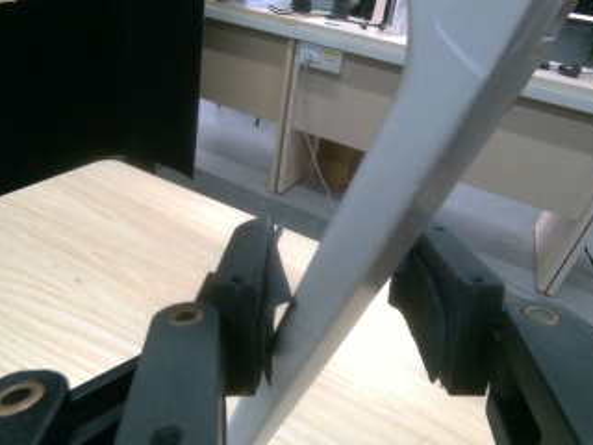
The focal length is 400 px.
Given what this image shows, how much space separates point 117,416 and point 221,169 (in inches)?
79.20

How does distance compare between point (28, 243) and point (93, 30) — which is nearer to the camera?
point (28, 243)

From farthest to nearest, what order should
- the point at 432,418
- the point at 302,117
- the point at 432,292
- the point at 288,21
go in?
the point at 302,117
the point at 288,21
the point at 432,418
the point at 432,292

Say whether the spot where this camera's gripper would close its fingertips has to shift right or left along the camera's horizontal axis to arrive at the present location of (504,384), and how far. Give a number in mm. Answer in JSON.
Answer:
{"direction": "right", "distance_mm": 27}

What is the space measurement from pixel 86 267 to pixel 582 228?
1.554 meters

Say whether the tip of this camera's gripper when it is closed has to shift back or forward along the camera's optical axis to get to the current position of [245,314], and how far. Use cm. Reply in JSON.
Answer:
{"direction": "back", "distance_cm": 3.8}

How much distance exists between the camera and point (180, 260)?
42.9 cm

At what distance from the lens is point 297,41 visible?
1.506 m

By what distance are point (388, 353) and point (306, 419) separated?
104mm

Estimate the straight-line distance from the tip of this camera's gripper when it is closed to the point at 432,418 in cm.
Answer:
26.7

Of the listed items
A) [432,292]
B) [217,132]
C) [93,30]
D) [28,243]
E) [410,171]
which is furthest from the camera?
[217,132]

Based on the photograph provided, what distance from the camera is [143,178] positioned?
0.561 meters

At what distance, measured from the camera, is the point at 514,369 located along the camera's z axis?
6.6cm

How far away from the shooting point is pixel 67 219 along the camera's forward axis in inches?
18.09

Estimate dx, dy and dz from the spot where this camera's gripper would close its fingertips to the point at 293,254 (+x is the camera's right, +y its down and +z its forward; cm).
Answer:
(-1.3, 3.1, 35.5)

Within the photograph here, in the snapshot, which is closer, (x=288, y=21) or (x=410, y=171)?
(x=410, y=171)

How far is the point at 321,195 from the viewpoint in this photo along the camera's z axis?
1.948 m

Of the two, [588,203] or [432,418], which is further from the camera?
[588,203]

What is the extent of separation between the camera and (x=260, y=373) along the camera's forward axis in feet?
0.258

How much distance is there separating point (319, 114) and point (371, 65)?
0.287 metres

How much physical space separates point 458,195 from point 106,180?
6.562 ft

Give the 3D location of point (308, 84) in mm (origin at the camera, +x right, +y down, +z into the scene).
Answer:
(48, -544, 1586)

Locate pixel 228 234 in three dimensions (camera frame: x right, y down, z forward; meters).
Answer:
(-0.080, 0.014, 0.480)

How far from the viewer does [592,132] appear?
124.1 centimetres

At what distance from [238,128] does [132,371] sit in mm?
2536

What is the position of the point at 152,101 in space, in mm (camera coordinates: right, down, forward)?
(-453, -384, 1276)

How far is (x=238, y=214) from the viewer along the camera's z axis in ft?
1.711
